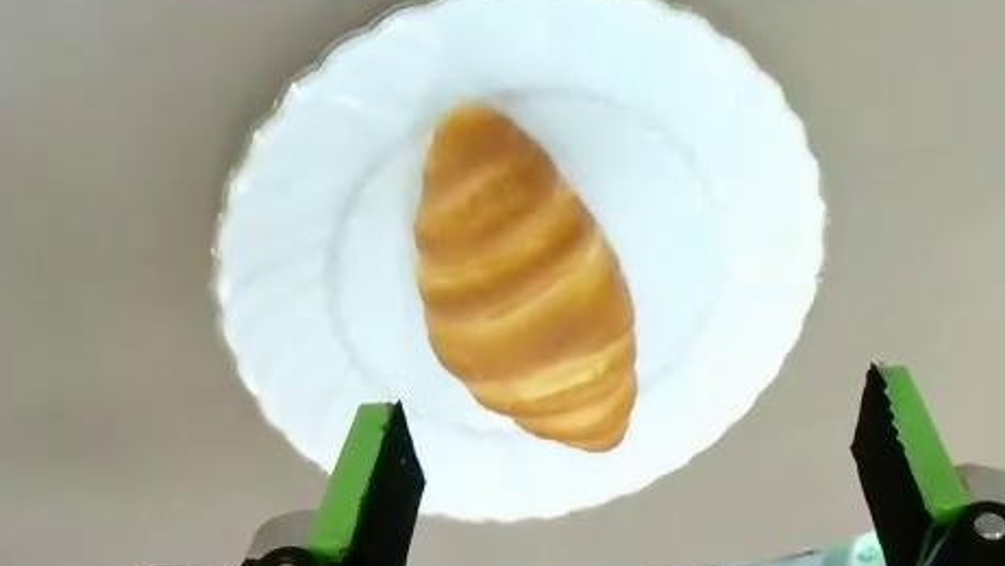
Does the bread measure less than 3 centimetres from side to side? No
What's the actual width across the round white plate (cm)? That'd be about 22.1 centimetres.
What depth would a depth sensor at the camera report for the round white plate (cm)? Around 27.3 centimetres.
